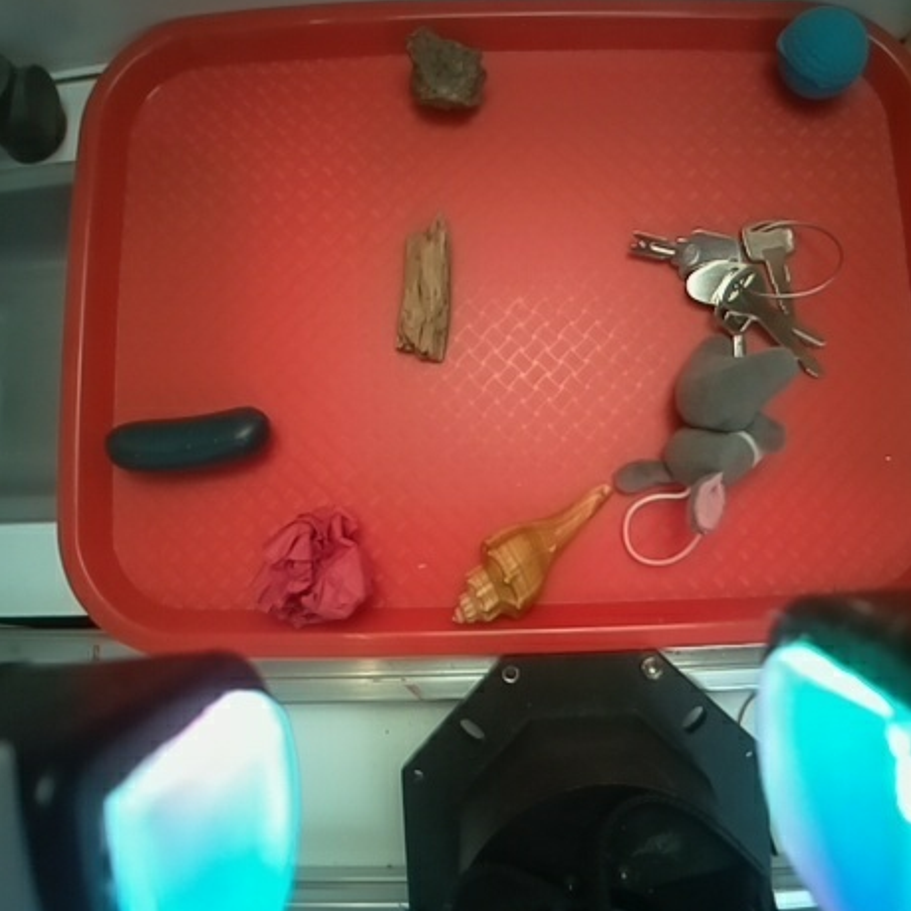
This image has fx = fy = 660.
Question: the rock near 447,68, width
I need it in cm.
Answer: Around 3.3 centimeters

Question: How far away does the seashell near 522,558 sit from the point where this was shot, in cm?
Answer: Around 27.2 centimeters

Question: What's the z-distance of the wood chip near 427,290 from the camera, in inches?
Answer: Around 11.4 inches

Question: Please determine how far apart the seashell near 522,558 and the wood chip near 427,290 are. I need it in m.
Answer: Around 0.124 meters

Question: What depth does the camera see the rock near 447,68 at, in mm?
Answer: Around 296 millimeters

